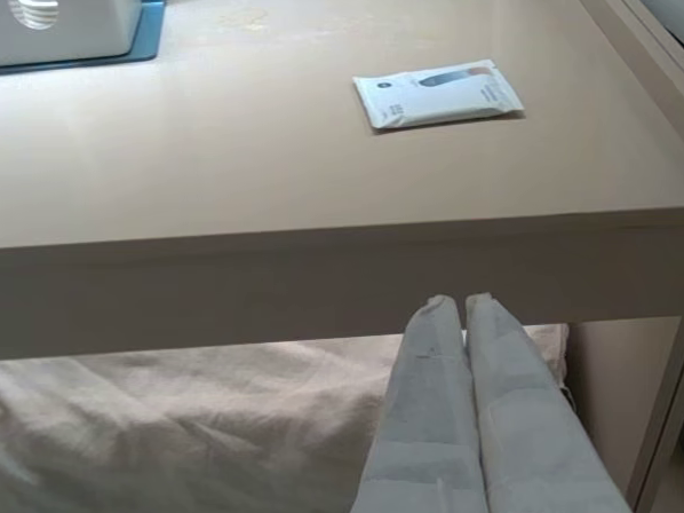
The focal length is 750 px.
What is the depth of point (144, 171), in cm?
54.9
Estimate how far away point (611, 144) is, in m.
0.56
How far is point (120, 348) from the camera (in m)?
0.56
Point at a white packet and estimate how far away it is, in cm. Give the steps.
Location: (456, 93)
Edge pixels: (363, 104), (510, 86)
Size in pixels = √((510 − 363)² + (104 − 86)²) = 148 px
Physical size ≈ 12.4 cm
Depth = focal length × physical size ÷ size in pixels = 750 × 12.4 ÷ 148 = 62.8 cm
